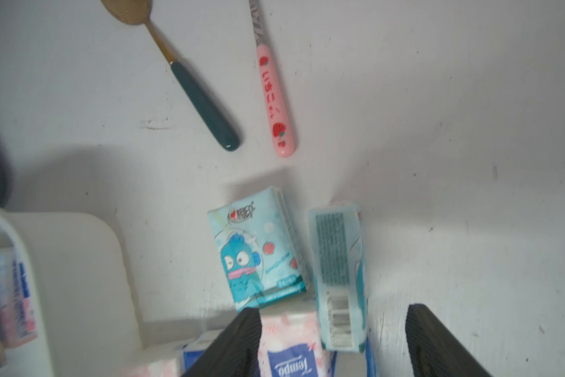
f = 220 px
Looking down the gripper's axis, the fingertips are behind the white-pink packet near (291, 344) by 2.0 centimetres.
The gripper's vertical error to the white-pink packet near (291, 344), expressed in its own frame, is 5.7 centimetres down.
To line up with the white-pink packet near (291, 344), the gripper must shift left.
